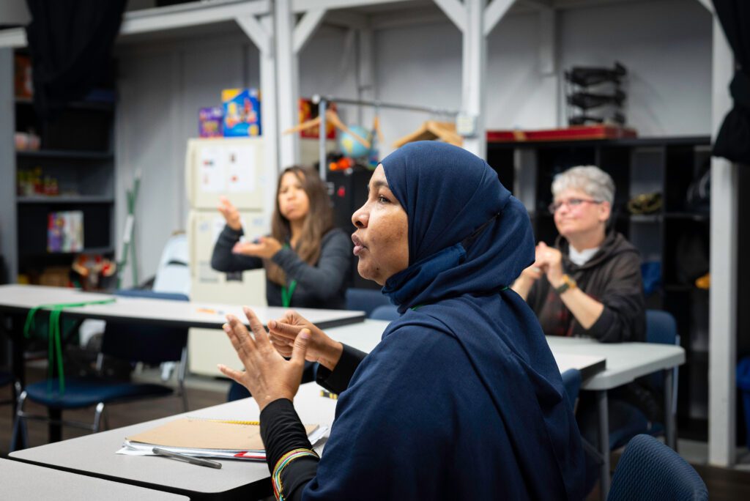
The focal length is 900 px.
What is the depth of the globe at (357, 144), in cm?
612.9
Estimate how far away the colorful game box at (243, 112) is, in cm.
635.9
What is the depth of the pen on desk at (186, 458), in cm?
174.6
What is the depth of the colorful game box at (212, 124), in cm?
663.3
